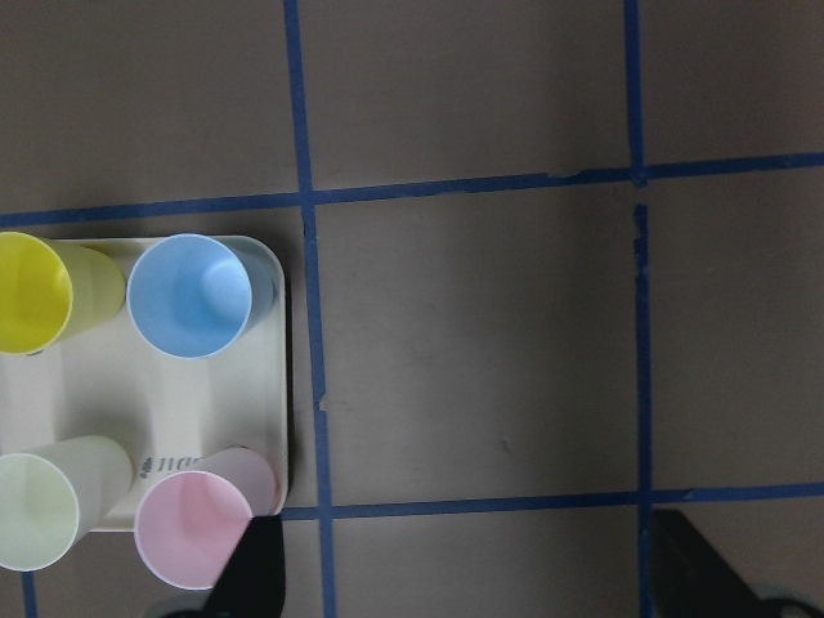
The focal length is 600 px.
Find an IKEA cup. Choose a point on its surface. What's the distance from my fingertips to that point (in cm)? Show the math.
Where the fingertips would meet: at (461, 525), depth ≈ 16.0 cm
IKEA cup: at (61, 488), depth ≈ 39.1 cm
Forward = object depth − fingertip depth = 39.1 − 16.0 = 23.1 cm
Right of the fingertips ≈ -24.5 cm
Down from the fingertips ≈ 5.9 cm
Total distance = √(forward² + right² + down²) = √(23.1² + (-24.5)² + 5.9²) = 34.2 cm
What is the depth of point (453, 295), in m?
0.44
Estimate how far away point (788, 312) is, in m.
0.43
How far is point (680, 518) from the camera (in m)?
0.14
